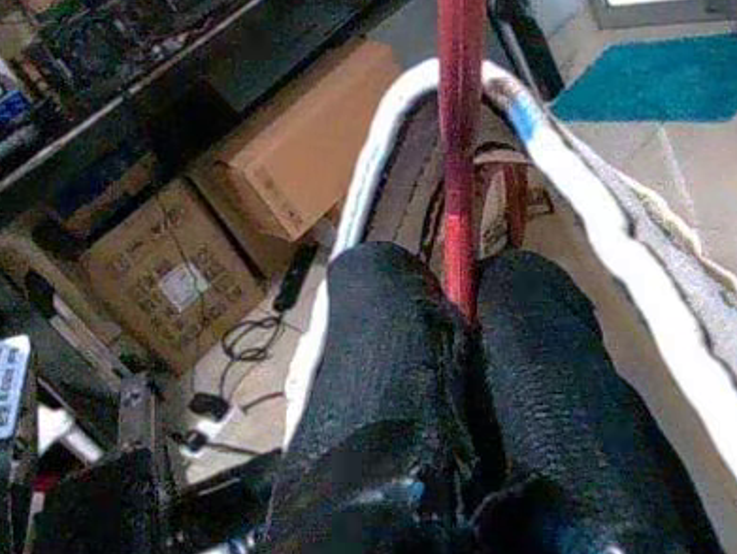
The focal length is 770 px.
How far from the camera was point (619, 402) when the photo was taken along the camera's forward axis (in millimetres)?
67

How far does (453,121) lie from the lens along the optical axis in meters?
0.09

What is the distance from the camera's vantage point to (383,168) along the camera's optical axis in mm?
111

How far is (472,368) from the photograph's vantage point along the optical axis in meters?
0.07

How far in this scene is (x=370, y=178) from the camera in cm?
11.3

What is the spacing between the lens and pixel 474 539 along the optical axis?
0.06m

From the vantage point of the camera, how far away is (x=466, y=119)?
0.298 ft

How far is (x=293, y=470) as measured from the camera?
6.8cm

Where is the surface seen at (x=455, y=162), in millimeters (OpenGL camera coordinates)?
(11, 14, -94)

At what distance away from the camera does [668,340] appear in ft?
0.25
